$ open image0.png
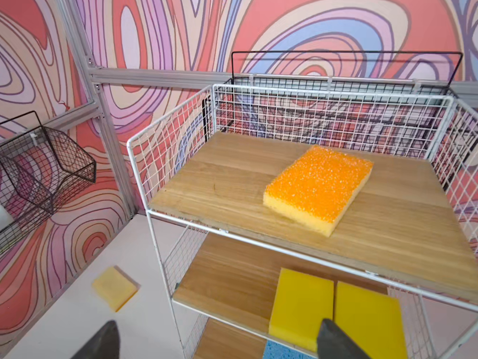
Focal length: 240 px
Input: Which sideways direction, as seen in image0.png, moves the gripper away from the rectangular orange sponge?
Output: left
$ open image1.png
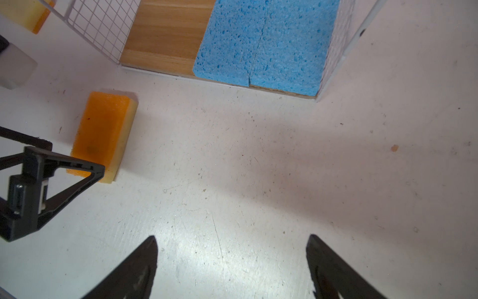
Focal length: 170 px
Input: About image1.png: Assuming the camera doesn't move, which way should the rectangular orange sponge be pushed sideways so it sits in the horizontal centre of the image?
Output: right
